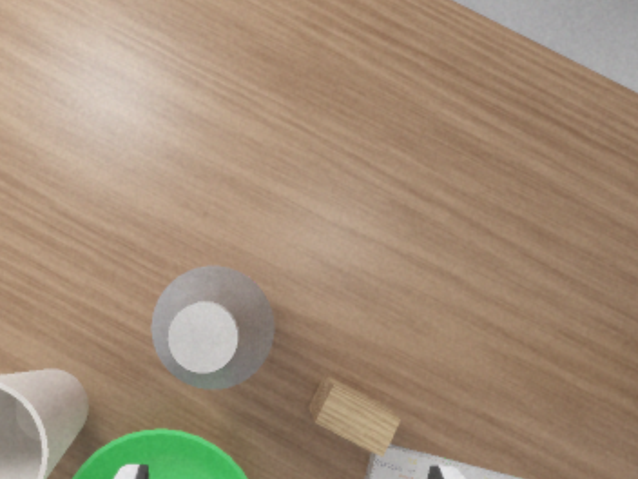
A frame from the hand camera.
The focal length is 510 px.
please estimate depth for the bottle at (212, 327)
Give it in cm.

21.2 cm

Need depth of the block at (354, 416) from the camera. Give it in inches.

13.5 in

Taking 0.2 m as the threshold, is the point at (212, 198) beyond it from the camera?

yes

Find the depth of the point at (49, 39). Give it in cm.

37.6 cm

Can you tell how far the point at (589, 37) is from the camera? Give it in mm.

1483 mm

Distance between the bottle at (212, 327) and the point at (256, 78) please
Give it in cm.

24.5 cm

